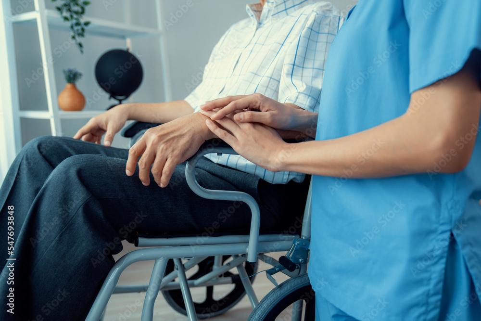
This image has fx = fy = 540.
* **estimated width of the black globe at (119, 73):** 0.7 feet.
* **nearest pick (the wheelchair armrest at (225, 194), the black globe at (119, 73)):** The wheelchair armrest.
